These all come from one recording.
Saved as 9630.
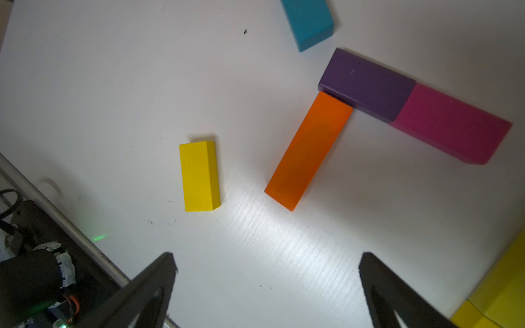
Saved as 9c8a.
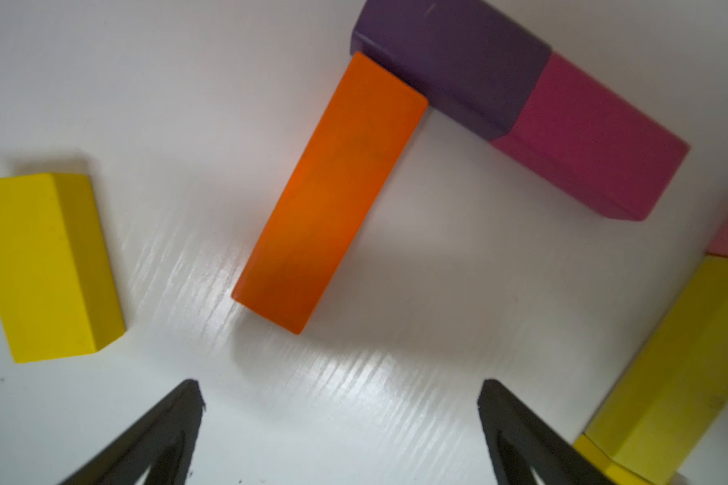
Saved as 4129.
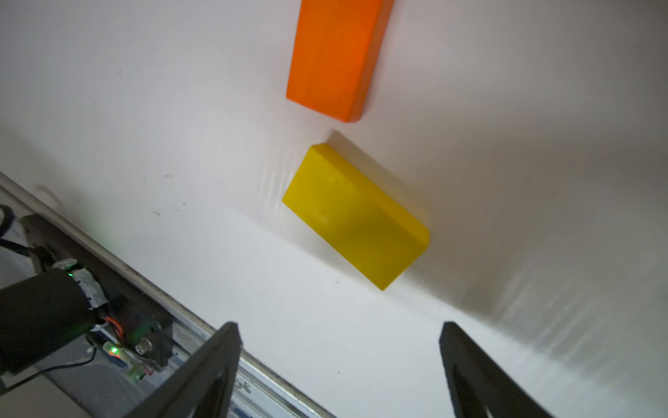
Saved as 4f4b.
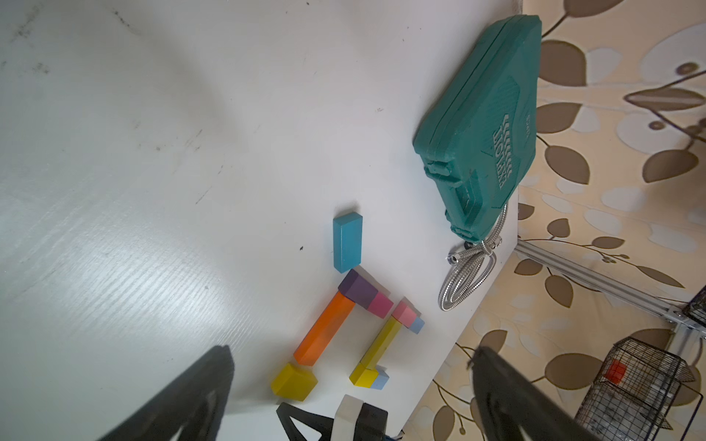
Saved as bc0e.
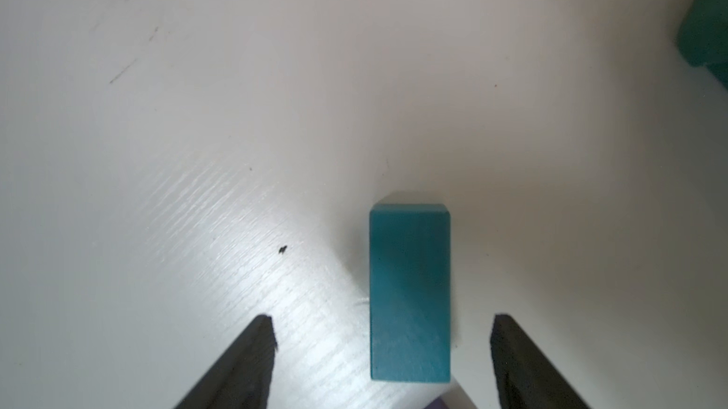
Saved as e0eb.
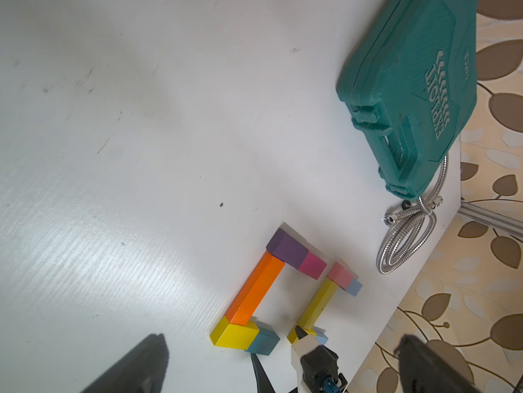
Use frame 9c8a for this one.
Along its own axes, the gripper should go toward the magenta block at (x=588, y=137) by 8.7 cm to the right and 7.6 cm up.
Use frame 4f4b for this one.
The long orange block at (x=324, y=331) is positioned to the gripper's left.
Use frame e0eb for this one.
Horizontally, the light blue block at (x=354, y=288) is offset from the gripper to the right.
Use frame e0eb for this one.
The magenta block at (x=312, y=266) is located 24.8 cm from the end effector's fingertips.
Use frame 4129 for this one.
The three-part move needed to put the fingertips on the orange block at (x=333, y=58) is 0.1 cm to the left, 9.5 cm up and 3.6 cm forward.
